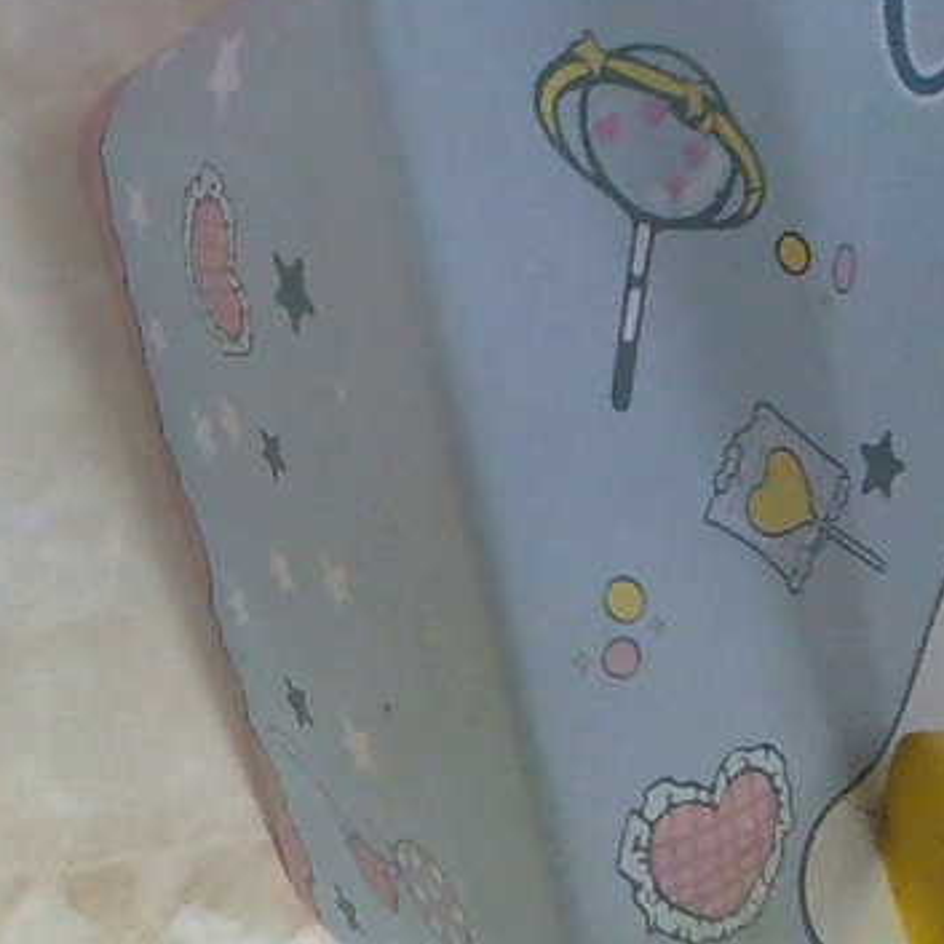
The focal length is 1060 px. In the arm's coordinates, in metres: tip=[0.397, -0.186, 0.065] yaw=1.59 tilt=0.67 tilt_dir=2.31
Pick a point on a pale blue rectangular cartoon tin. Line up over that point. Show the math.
Pale blue rectangular cartoon tin: at (667, 236)
Going straight down, the gripper lands at: (346, 783)
Gap right in the image ~ 0.013 m
Gap up in the image ~ 0.047 m
Image right, in the arm's axes = (cos(yaw), sin(yaw)) = (cos(1.59), sin(1.59)) = (-0.019, 1.000)
Image up, in the arm's axes = (-sin(yaw), cos(yaw)) = (-1.000, -0.019)
Move = gap right * image right + gap up * image up = 0.013 * (-0.019, 1.000) + 0.047 * (-1.000, -0.019) = (-0.047, 0.012) m
Goal = tip + move = (0.397, -0.186) + (-0.047, 0.012) = (0.350, -0.174) m
Distance to move = sqrt((-0.047)**2 + 0.012**2) = 0.049 m
Lined up to begin with (within 0.02 m)? 0.049 >= 0.02, so no
